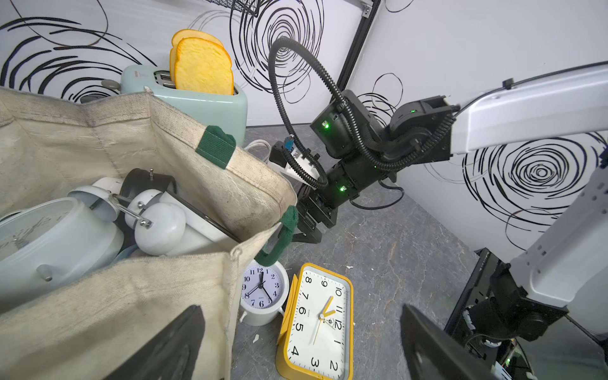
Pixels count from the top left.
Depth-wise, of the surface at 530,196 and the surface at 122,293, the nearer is the surface at 122,293.
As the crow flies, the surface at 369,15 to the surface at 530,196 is 71.6 cm.
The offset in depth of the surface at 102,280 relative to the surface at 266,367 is -16.8 cm.
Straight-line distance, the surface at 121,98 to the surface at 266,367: 35.8 cm.
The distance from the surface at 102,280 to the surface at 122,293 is 1.4 cm.
